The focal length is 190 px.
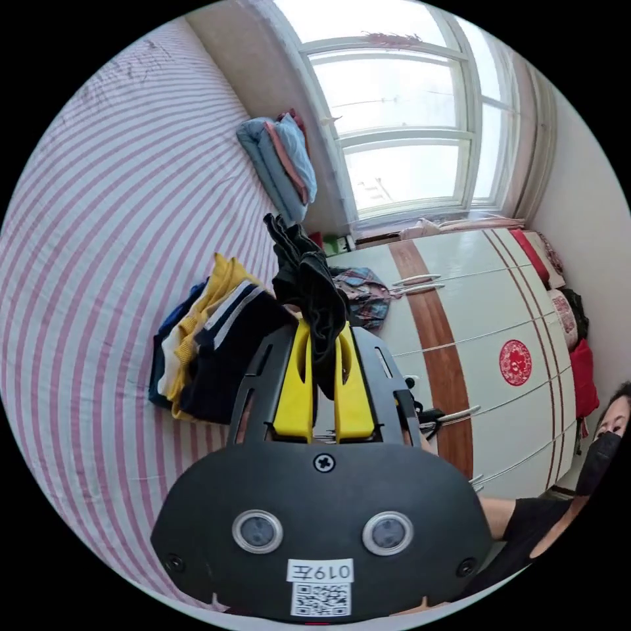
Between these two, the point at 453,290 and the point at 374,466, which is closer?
the point at 374,466

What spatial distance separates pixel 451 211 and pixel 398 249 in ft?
3.449

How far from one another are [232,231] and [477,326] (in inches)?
59.73

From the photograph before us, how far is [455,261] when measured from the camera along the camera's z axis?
1263 millimetres

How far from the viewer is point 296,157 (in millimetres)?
708

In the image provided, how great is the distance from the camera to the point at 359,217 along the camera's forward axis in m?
1.791

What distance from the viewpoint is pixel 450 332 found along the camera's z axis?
42.41 inches

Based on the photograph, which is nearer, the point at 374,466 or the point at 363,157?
the point at 374,466

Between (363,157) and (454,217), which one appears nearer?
(363,157)

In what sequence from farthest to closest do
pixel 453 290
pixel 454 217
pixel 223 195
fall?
pixel 454 217 > pixel 453 290 > pixel 223 195

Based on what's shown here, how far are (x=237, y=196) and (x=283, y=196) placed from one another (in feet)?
1.316

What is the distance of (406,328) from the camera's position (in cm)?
119.3

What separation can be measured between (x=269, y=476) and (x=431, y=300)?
1.455m

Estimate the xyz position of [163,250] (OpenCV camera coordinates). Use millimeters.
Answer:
(-317, -140, 286)

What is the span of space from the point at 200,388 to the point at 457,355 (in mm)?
1347

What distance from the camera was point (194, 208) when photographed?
1.200 ft

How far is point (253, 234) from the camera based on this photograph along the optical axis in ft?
2.082

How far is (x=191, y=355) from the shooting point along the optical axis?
23.1cm

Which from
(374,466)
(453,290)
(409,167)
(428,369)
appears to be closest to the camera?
(374,466)

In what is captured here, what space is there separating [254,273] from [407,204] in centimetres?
208.7

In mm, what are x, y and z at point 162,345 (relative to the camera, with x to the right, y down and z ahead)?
(-237, 40, 221)

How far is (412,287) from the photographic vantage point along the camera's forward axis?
129.5cm

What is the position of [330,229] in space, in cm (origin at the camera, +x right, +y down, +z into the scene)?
(11.8, -86.8, 168.1)
